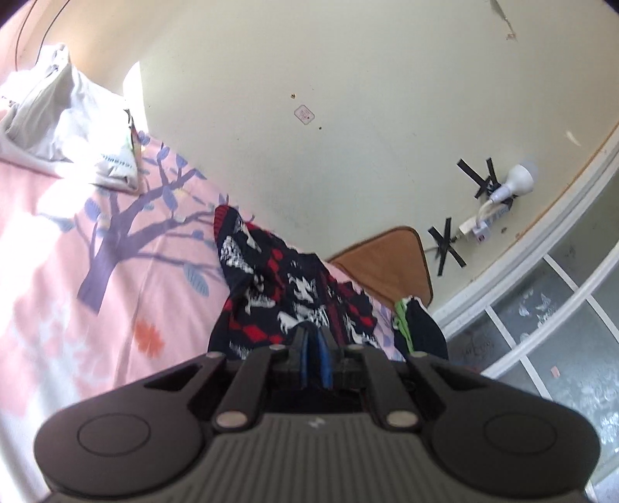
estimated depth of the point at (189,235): 34.6 cm
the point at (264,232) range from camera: 47.8 cm
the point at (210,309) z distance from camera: 28.7 cm
